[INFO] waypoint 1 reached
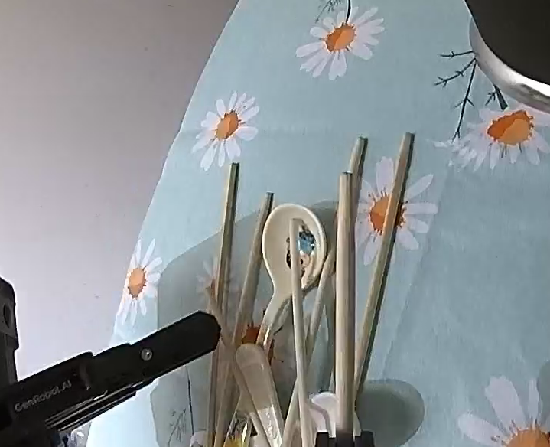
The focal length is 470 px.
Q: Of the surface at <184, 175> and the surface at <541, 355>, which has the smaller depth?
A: the surface at <541, 355>
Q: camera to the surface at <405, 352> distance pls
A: 8.0 inches
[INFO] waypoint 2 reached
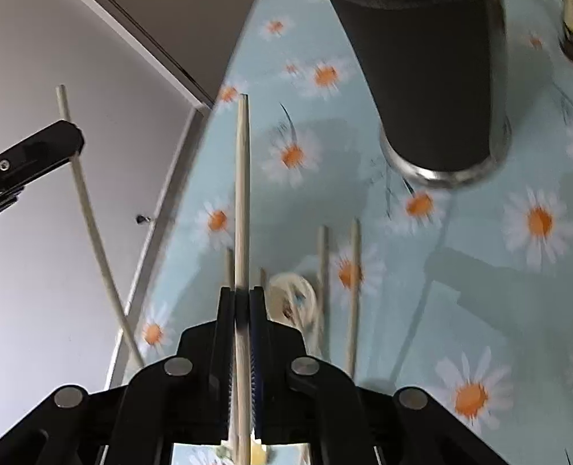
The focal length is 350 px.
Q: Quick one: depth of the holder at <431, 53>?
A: 5.9 inches
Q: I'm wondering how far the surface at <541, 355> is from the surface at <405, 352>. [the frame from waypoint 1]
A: 2.5 inches
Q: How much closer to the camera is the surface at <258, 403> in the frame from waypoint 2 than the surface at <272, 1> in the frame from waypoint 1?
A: 11.0 inches
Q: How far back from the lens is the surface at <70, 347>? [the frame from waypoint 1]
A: 57.2 inches
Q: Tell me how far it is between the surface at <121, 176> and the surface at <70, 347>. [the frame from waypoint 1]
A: 23.2 inches
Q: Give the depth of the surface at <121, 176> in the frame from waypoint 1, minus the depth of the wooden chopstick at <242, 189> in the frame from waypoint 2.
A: 53.9 inches
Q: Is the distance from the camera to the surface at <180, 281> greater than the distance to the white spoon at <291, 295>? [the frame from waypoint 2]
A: yes
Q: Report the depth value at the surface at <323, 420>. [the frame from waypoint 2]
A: 2.5 inches
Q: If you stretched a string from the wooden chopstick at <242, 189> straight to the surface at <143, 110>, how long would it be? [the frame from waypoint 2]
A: 65.8 inches
